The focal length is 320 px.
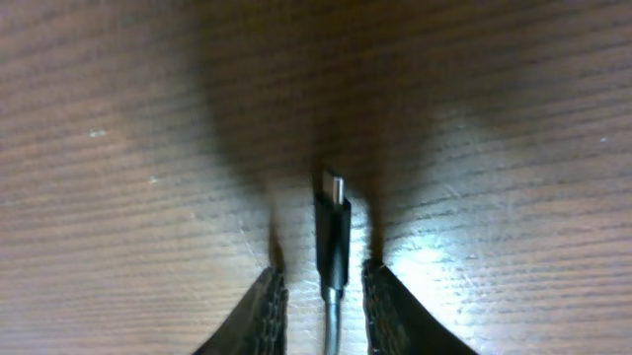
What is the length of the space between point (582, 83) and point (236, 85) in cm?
7.0

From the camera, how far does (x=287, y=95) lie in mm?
70

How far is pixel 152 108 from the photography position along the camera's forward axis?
0.074 m

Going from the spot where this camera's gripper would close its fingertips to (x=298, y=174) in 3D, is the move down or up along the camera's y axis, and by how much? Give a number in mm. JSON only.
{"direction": "up", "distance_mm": 35}

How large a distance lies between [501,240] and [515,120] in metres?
0.033

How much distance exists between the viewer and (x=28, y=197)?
0.092 metres

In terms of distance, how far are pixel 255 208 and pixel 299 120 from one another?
2.8 centimetres

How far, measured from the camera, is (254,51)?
2.59 inches

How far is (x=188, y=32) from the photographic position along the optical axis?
65 mm

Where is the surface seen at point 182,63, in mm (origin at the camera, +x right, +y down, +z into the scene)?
(-28, -24, 68)

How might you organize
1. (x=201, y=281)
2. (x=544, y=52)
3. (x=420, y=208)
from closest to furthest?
(x=544, y=52) → (x=420, y=208) → (x=201, y=281)

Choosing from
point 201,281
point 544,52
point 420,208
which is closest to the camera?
point 544,52

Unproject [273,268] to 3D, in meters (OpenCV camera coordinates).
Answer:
(-0.012, 0.028, 0.096)

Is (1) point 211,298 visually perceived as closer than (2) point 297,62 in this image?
No

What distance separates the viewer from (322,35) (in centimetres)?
6.3

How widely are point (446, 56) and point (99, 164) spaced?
0.088 metres

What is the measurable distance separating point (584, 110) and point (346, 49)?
51mm

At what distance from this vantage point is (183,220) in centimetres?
9.1

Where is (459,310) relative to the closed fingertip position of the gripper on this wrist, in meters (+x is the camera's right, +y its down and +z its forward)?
(0.046, 0.007, 0.004)

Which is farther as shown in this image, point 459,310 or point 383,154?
point 459,310

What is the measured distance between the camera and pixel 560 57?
61 mm

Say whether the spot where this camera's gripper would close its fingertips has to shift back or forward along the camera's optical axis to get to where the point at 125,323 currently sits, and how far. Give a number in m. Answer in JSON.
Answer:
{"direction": "forward", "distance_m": 0.025}

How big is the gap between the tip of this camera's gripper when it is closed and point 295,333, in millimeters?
28

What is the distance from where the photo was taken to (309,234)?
0.089m

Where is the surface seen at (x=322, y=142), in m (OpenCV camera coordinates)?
(0.002, -0.008, 0.075)

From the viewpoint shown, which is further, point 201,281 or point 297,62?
point 201,281

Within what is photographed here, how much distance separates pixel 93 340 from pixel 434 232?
13.8 cm
